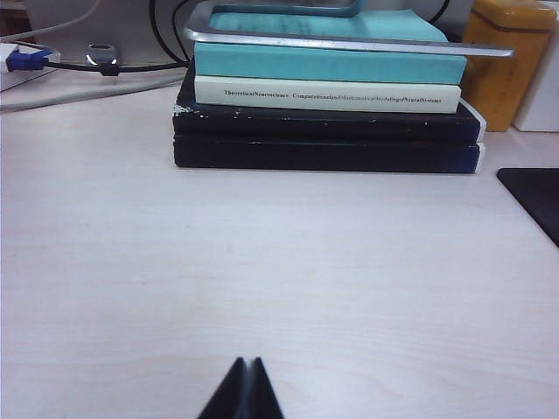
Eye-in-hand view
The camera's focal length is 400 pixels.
Q1. In this image, is the yellow container at (x=506, y=63) over 0.2 m away from the camera?
A1. Yes.

Q2. So which is further, point (x=521, y=109) or point (x=318, y=288)?
A2. Point (x=521, y=109).

Q3. How much is the distance from the yellow container at (x=506, y=63) to point (x=227, y=85)? I need it in m. A rough figure will do.
A3. Roughly 0.31 m.

Q4. What's the distance to point (x=6, y=108) from the camera position? I need it in m. A rough figure will do.
A4. Roughly 0.45 m.

Q5. Tell me the distance between the camera and point (x=19, y=289). I need it in m. A rough figure will do.
A5. Roughly 0.26 m.

Q6. Which lies at the greater depth: point (x=366, y=189) or point (x=132, y=394)?
A6. Point (x=366, y=189).

